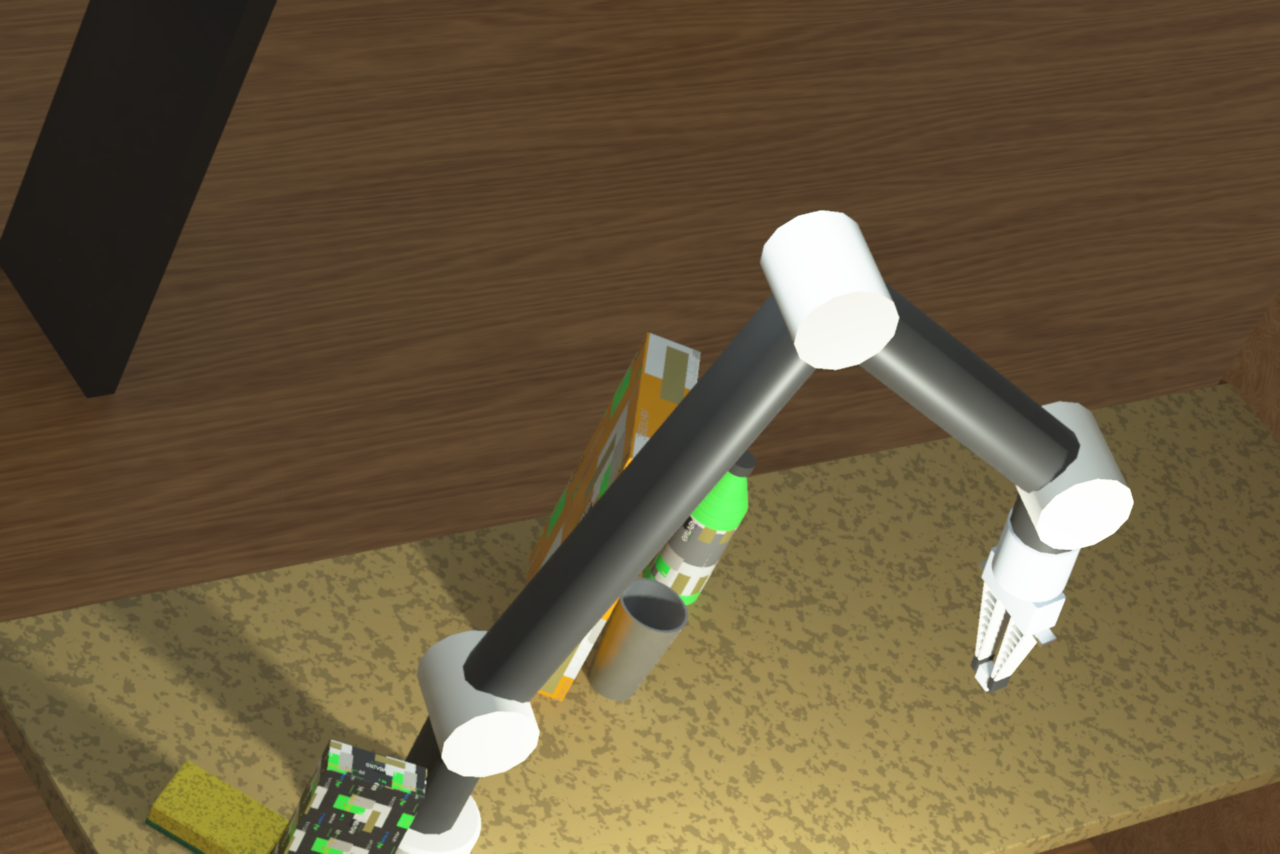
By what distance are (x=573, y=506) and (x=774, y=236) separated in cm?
64.3

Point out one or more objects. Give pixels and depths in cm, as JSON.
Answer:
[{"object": "sponge", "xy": [214, 816], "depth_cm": 339.1}]

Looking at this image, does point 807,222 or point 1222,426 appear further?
point 1222,426

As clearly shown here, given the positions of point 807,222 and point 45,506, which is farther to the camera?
point 45,506

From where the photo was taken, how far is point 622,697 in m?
3.743

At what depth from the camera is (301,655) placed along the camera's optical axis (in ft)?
11.876

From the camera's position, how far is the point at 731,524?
12.518ft

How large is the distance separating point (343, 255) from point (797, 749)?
1.550 metres

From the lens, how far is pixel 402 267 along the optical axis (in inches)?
203.27

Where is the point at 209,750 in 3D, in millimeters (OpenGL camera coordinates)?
(-394, -296, -3484)

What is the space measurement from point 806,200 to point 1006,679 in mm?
2166

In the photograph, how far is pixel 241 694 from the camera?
11.652 feet

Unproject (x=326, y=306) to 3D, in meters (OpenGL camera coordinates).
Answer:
(-0.416, 0.160, -5.040)

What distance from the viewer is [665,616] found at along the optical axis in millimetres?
3730

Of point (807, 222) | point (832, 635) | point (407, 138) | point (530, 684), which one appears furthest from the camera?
point (407, 138)

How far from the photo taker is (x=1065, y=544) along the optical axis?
132.09 inches

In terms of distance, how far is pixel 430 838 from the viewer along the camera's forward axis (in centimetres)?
346.2

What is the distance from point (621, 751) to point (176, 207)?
3.787 feet
